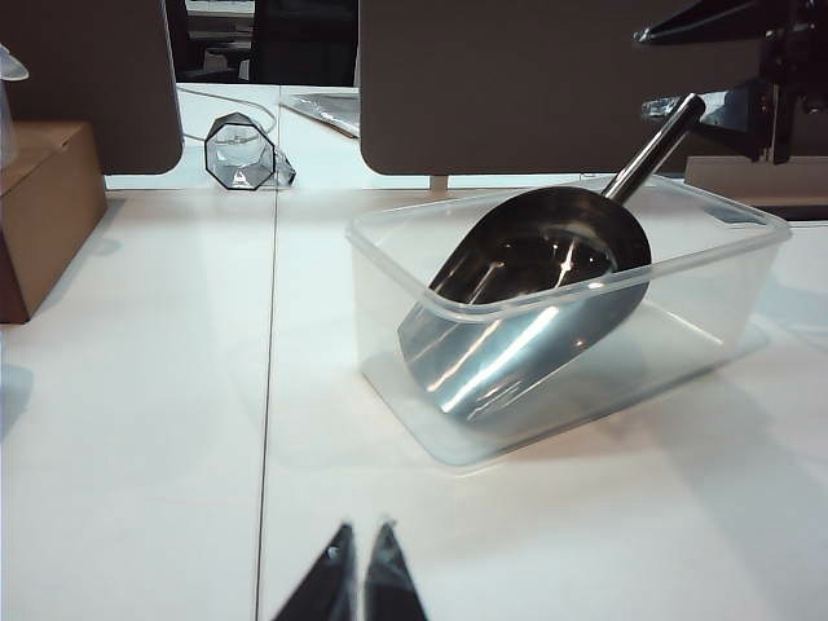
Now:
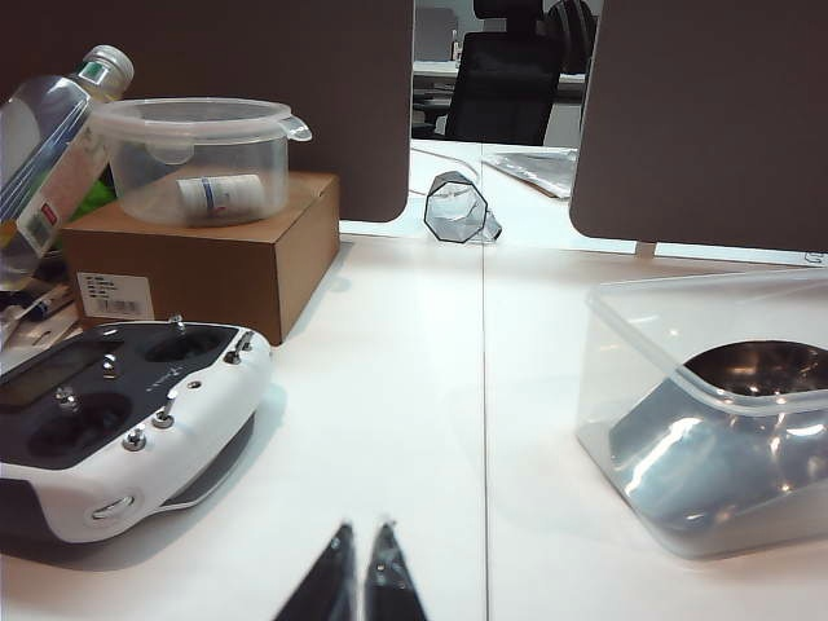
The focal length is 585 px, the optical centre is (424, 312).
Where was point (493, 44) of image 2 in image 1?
out of view
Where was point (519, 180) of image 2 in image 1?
[319, 122]
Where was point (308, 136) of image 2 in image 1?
[24, 74]
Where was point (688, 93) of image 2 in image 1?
[455, 23]
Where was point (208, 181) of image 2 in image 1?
out of view
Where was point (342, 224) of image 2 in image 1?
[108, 179]
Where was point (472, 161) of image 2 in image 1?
[269, 104]
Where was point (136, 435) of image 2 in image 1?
out of view
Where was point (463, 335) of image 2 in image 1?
[250, 286]
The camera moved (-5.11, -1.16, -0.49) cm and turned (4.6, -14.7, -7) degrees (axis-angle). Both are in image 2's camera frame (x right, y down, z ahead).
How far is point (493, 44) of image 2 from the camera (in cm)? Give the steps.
Match in image 1: out of view, so can't triangulate
Depth ~ 237.3 cm
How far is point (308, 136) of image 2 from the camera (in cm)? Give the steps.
Match in image 1: (24, 74)
Lens distortion: small
Without the rotation = (24, 74) rotated by (-4.6, 14.7, 7) degrees = (246, 120)
Disparity in x = 246 - 308 = -62 px
Pixels from centre = 246 - 424 = -178 px
Depth = (focal length * move right - pixels from centre * move ahead) / disparity = (585 * (-5.11) - (-178) * (-0.49)) / (-62) = (-2989.35 - 87.22) / (-62) = -3076.57 / (-62) = 49.6 cm
